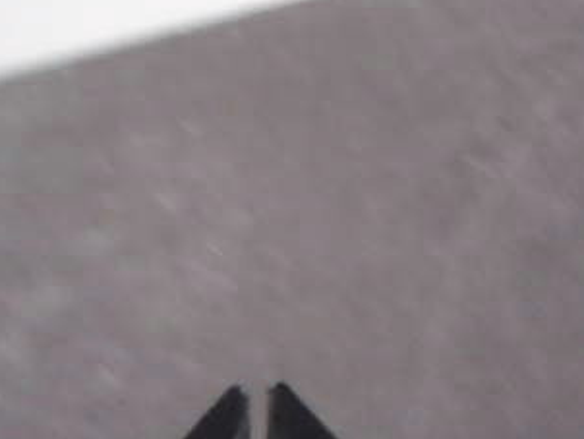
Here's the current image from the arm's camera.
Q: For point (144, 395) and point (144, 281), whose distance to the camera is larger? Use a full sentence.
A: In terms of distance to the camera, between point (144, 395) and point (144, 281) the larger belongs to point (144, 281).
Q: Does the camera see point (120, 76) at a greater distance than point (217, 165)?
A: Yes
Q: Point (362, 147) — depth? Roughly is fine. Use a full sentence.
A: The distance from the camera to point (362, 147) is 47 centimetres.
Q: At what distance from the camera does point (107, 86) appear? Roughly is fine. Use a full sentence.
A: From where the picture was taken, point (107, 86) is about 63 centimetres away.
Q: Need depth of point (262, 120) from the camera. Roughly is fine. Use a full sentence.
A: The depth of point (262, 120) is 53 centimetres.
Q: what's the real distance point (144, 395) to point (107, 86)
Roughly is fine. Use a full sentence.
A: The straight-line distance between point (144, 395) and point (107, 86) is 34 centimetres.
